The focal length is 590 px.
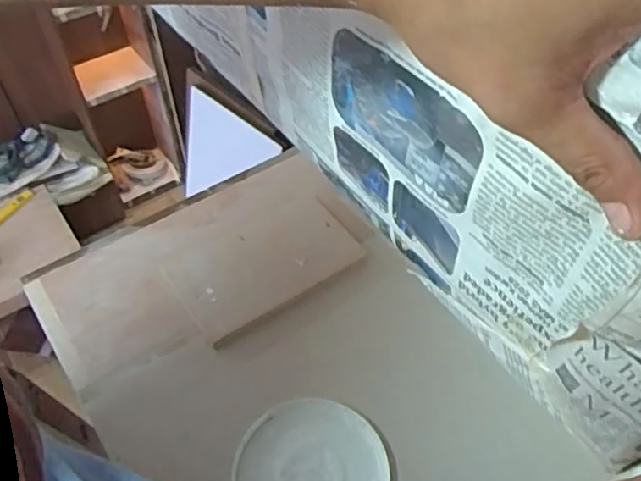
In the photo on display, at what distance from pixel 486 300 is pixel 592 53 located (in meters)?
0.18

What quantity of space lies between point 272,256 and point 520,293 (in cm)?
59.1

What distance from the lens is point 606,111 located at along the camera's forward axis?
20.4 cm

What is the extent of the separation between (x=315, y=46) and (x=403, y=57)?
78mm

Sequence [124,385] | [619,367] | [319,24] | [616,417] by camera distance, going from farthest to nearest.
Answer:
[124,385], [319,24], [616,417], [619,367]

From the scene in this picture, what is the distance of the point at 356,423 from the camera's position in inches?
27.99

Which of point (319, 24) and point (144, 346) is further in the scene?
point (144, 346)

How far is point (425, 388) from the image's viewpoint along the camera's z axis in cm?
71.2

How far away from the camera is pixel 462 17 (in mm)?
192

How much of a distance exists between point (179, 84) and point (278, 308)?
979mm

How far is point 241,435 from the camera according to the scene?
0.70 meters

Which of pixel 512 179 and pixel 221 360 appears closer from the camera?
pixel 512 179

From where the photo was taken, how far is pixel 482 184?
0.935 feet

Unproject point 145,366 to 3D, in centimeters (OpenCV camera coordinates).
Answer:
(-22.6, 16.2, 76.8)

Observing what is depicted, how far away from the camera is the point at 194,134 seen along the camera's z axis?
5.126 feet

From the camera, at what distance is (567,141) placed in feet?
0.68

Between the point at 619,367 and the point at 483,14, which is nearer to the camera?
the point at 483,14

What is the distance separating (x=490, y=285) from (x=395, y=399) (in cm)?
42.5

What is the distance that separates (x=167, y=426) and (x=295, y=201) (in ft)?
1.26

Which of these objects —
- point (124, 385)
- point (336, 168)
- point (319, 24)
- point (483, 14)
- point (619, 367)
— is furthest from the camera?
point (124, 385)

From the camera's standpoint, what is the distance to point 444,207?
12.59 inches

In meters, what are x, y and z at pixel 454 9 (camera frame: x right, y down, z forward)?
(0.043, -0.075, 0.192)

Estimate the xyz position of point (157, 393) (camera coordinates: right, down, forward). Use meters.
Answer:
(-0.203, 0.191, 0.743)
